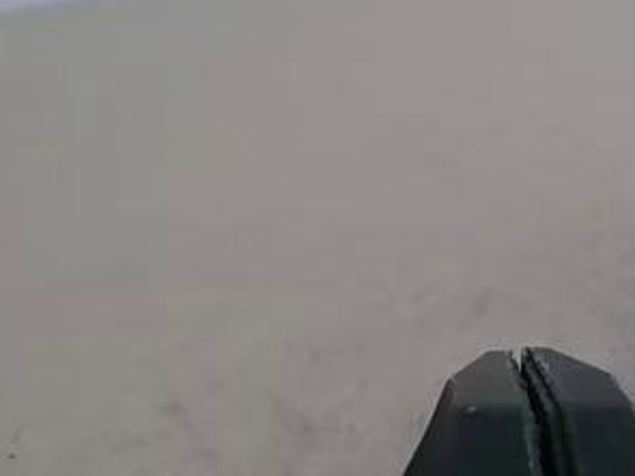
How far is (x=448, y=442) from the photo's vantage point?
0.073m

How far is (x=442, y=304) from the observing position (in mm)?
281

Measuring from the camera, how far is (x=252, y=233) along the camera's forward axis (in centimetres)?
33.9

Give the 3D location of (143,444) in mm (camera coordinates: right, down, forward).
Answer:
(-47, 57, 235)

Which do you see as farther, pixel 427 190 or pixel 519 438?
pixel 427 190

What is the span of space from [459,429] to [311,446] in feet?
0.522

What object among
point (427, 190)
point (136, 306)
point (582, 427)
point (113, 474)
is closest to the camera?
point (582, 427)

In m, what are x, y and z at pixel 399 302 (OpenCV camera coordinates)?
(0.029, 0.023, 0.285)

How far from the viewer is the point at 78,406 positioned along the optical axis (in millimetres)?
254

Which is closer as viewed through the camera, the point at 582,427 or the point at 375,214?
the point at 582,427

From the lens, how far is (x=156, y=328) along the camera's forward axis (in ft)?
0.940

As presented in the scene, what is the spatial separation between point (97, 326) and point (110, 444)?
0.064 metres

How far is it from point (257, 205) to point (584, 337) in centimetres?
15.7

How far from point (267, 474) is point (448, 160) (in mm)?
206

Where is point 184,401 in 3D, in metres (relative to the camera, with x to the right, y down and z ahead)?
(-0.038, 0.049, 0.250)

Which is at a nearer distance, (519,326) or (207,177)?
(519,326)

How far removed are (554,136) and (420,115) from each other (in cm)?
7.2

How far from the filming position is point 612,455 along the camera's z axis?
6.7cm

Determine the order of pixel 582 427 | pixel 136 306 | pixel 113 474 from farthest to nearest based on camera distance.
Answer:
pixel 136 306
pixel 113 474
pixel 582 427

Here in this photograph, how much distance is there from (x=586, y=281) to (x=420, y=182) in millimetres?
104

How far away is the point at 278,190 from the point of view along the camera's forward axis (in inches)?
14.59

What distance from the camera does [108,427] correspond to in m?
0.243

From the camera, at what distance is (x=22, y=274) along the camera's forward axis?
32.9 cm
